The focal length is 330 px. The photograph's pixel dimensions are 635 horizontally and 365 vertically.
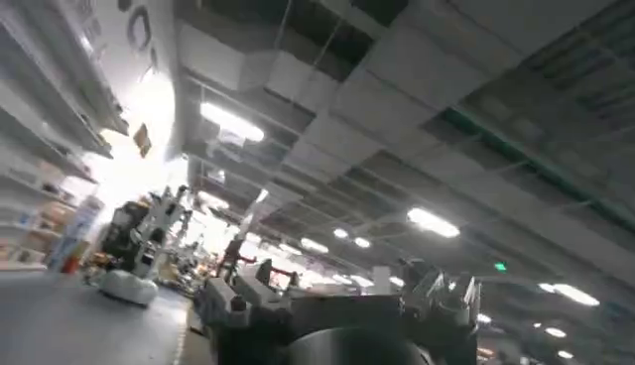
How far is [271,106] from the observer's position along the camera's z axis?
4.008m

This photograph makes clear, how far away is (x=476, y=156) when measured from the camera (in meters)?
3.294

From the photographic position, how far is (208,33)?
3.262m

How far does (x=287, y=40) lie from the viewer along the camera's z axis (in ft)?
10.348

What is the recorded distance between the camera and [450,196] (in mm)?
4280

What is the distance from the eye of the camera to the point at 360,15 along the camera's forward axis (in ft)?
8.363

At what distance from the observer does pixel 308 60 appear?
3145mm
